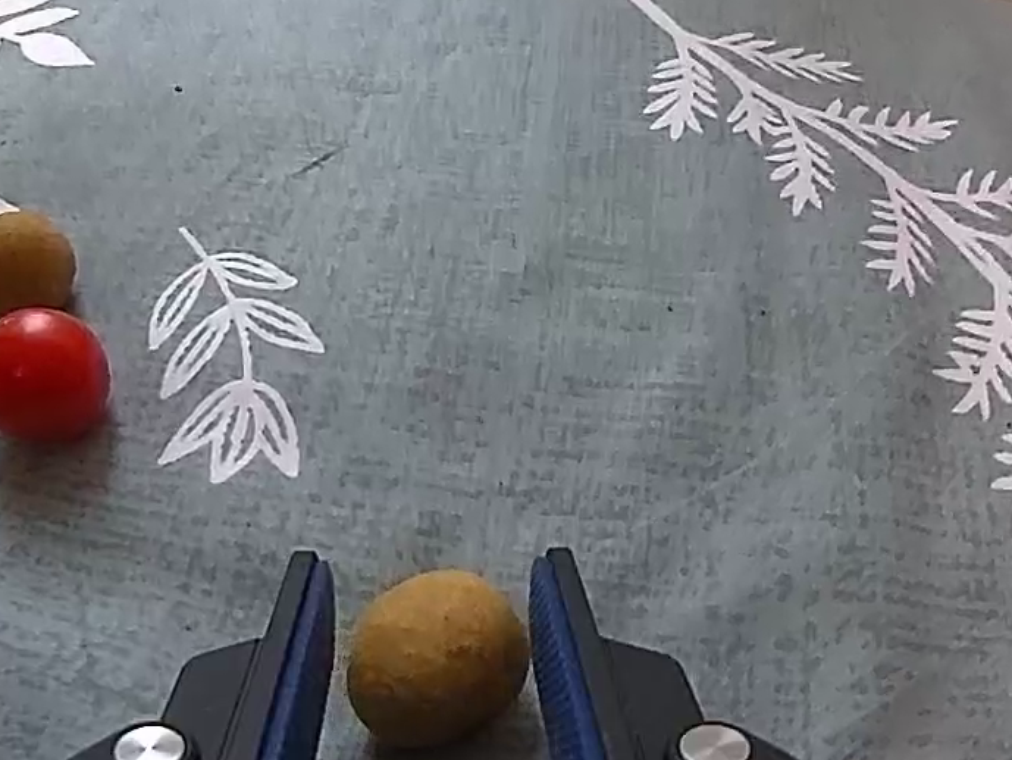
Operator: between the small yellow fruit at x=442, y=647 and the red tomato at x=43, y=381 which is further from camera
Robot: The red tomato
Operator: Verify: width of the small yellow fruit at x=442, y=647 > 5.2 centimetres?
Robot: No
